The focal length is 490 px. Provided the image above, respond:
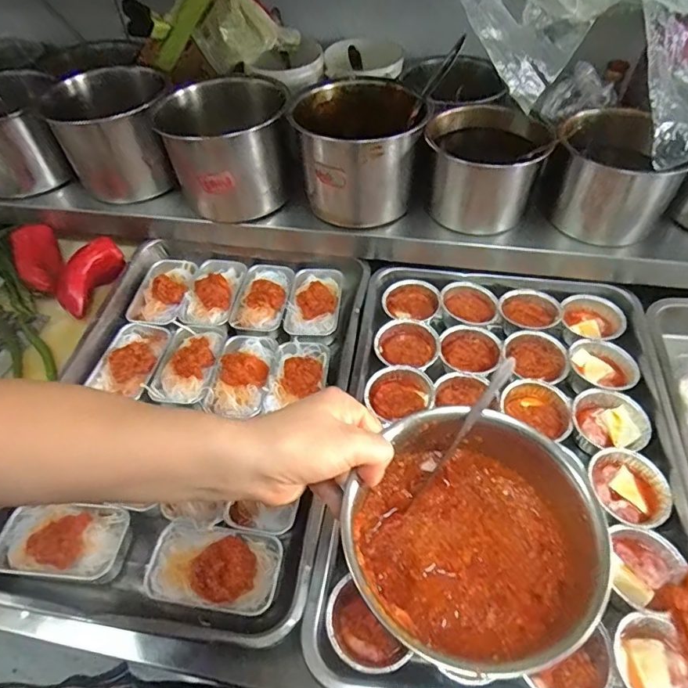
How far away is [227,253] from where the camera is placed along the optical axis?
73.5 centimetres

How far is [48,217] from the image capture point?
0.73m

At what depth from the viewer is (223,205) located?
0.67 m

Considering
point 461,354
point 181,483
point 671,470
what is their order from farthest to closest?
point 461,354, point 671,470, point 181,483

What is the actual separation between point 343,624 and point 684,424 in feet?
1.30

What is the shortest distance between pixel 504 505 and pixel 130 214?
2.108 ft

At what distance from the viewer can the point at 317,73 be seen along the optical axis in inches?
27.07

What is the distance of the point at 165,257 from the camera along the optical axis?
2.384 ft

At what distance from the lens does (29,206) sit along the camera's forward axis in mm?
750

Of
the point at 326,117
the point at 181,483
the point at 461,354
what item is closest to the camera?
the point at 181,483

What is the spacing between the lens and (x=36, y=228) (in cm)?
71.9

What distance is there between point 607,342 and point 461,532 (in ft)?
1.19

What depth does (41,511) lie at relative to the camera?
494 millimetres

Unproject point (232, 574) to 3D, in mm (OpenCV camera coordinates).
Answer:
(-99, 204, 432)

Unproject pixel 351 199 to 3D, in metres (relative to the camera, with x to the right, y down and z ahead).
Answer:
(0.011, -0.191, 0.651)

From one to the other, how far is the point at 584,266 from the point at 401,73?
0.38 metres

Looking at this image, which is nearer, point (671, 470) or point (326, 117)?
point (671, 470)

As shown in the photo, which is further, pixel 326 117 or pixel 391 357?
pixel 326 117

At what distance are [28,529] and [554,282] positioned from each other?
2.177 feet

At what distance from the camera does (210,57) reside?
0.73 m

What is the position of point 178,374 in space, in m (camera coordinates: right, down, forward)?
(-0.197, 0.037, 0.586)

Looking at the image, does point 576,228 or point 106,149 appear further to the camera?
point 106,149

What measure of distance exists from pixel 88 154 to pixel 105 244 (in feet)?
0.53
